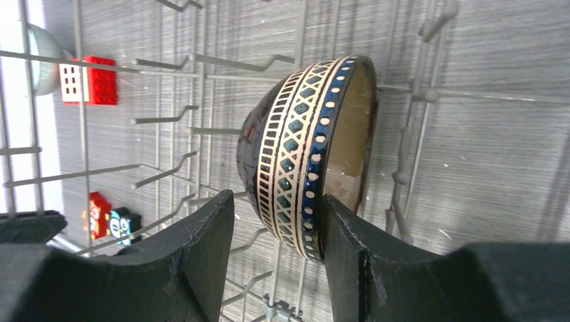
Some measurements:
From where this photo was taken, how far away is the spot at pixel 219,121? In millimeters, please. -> Roughly 317 mm from the viewpoint.
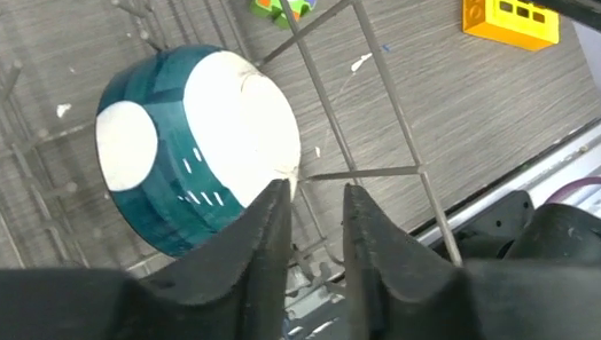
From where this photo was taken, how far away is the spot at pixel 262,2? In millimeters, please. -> Roughly 368 mm from the viewpoint.
